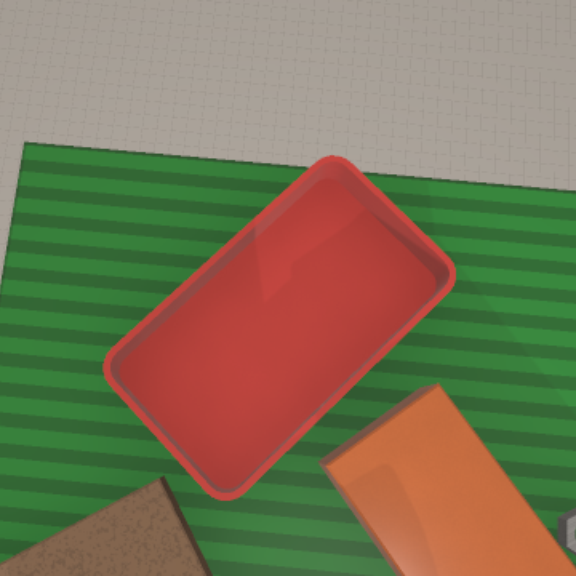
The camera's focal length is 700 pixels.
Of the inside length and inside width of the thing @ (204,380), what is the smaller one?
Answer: 0.065 metres.
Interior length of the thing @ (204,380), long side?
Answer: 0.118 metres.
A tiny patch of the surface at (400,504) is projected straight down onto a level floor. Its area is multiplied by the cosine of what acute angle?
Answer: 0°.
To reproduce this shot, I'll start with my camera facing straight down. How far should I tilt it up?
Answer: 12°.
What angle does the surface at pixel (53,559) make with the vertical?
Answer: 90°.
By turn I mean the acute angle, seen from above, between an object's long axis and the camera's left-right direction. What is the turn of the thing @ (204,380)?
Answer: 44°.
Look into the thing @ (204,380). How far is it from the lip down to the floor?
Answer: 0.019 metres.
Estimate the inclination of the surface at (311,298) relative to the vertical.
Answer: 90°.
